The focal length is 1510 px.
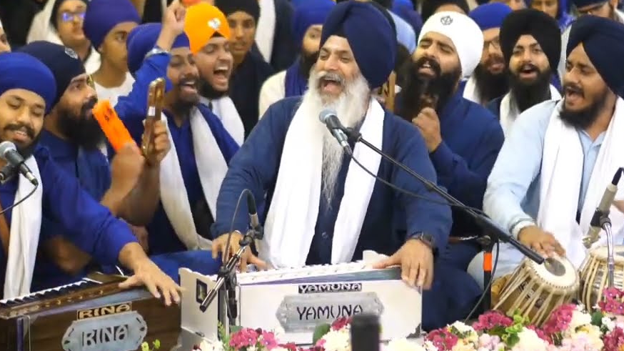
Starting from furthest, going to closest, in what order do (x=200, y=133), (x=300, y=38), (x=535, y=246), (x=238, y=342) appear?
(x=300, y=38) → (x=200, y=133) → (x=535, y=246) → (x=238, y=342)

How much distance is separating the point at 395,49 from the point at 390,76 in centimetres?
84

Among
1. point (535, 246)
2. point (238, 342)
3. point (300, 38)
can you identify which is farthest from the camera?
point (300, 38)

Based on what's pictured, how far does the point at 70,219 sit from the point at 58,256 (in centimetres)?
24

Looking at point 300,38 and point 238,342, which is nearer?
point 238,342

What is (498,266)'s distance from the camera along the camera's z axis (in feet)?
20.5

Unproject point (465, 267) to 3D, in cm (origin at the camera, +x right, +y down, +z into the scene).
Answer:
(67, 40, 661)

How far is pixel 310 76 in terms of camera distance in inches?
245

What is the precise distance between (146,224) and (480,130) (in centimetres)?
162

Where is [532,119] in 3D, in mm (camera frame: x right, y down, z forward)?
(934, -239, 6364)

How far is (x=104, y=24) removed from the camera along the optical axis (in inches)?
333

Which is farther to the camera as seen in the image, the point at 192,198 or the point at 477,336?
the point at 192,198

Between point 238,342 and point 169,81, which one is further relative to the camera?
point 169,81

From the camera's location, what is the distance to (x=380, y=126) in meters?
6.12

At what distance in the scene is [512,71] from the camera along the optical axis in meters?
7.68

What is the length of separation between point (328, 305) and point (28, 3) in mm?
6736

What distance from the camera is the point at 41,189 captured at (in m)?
5.76

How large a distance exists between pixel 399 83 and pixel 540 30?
809 mm

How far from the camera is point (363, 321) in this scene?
2888 millimetres

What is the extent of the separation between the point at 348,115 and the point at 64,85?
4.15 feet

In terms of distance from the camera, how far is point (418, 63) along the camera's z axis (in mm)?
7455

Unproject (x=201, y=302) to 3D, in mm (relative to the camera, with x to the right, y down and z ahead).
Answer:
(-371, 428, 5093)

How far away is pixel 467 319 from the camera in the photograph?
5.82m
